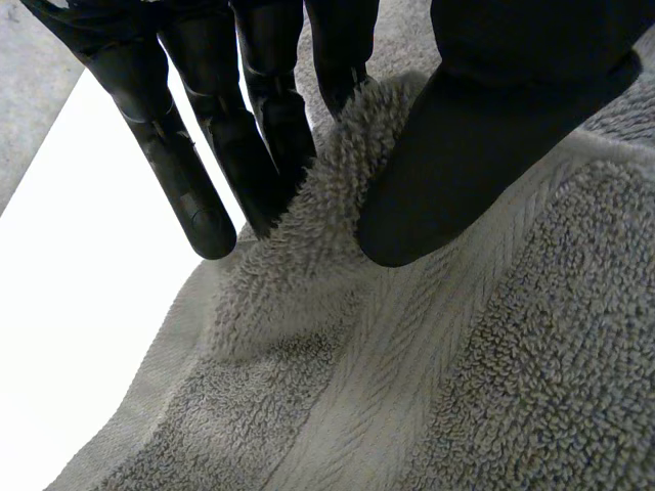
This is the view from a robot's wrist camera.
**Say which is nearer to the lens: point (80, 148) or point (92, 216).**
Point (92, 216)

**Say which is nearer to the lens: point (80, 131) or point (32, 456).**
Point (32, 456)

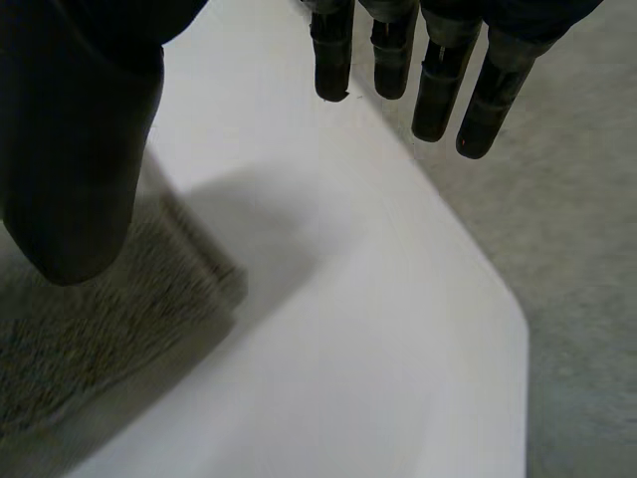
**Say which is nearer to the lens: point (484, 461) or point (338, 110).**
Point (484, 461)

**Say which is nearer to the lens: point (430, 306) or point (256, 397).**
Point (256, 397)

